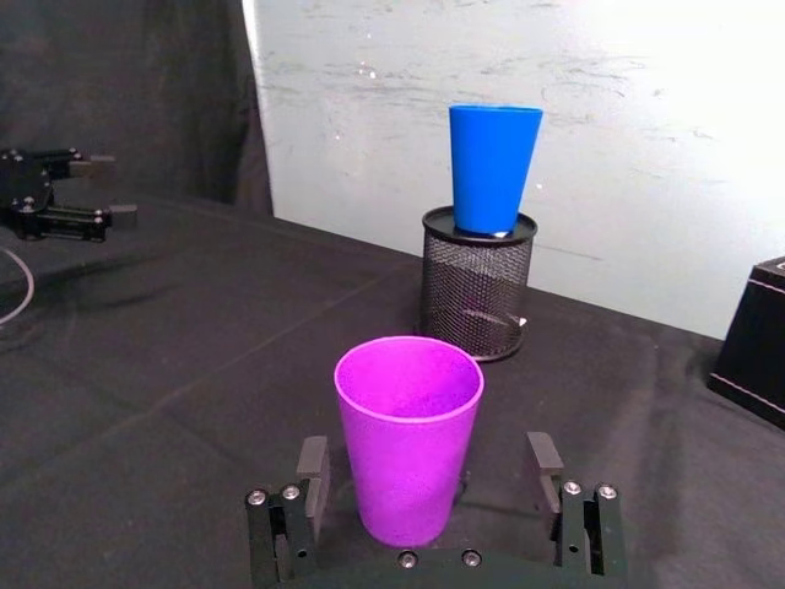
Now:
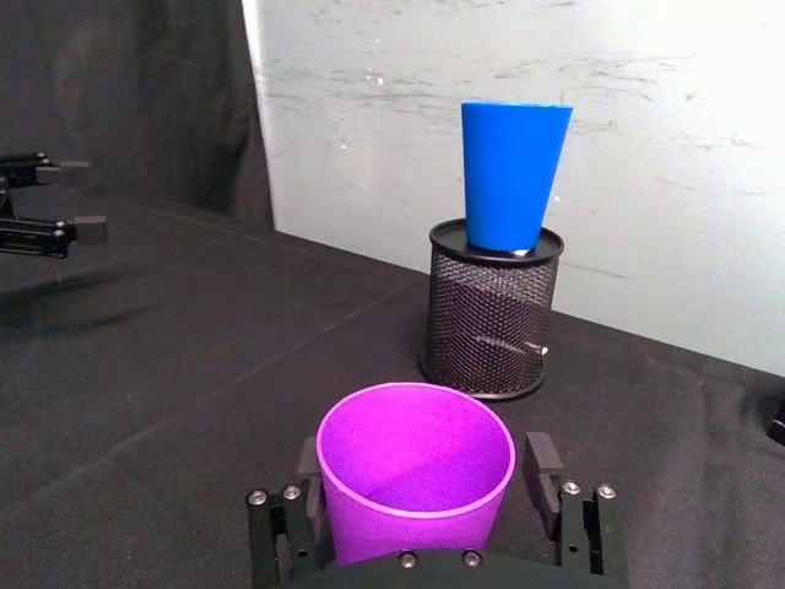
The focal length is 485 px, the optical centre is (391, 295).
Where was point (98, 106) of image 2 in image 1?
[102, 99]
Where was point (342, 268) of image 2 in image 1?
[342, 251]
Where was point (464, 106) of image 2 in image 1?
[451, 109]
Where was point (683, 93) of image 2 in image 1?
[652, 90]
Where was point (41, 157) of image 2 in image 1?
[72, 152]
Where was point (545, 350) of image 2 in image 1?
[523, 321]
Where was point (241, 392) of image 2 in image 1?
[261, 357]
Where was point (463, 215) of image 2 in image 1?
[451, 203]
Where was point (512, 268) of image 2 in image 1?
[493, 248]
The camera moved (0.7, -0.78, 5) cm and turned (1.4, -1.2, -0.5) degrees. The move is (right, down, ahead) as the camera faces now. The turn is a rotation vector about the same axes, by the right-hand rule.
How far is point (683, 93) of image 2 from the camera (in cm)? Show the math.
In image 1: (652, 90)
Lens distortion: small
Corrected for the turn = (652, 90) rotated by (-1.4, 1.2, 0.5) degrees = (664, 104)
Parallax in x = 664 - 683 = -19 px
Pixels from centre = 664 - 391 = 273 px
Depth = (focal length × move right - pixels from centre × move ahead) / parallax = (485 × 0.7 - 273 × 5) / (-19) = (339.5 - 1365) / (-19) = -1025.5 / (-19) = 54.0 cm
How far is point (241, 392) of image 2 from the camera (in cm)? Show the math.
In image 1: (261, 357)
Lens distortion: small
Corrected for the turn = (261, 357) rotated by (-1.4, 1.2, 0.5) degrees = (271, 368)
Parallax in x = 271 - 241 = 30 px
Pixels from centre = 271 - 391 = -120 px
Depth = (focal length × move right - pixels from centre × move ahead) / parallax = (485 × 0.7 - (-120) × 5) / 30 = (339.5 - (-600)) / 30 = 939.5 / 30 = 31.3 cm
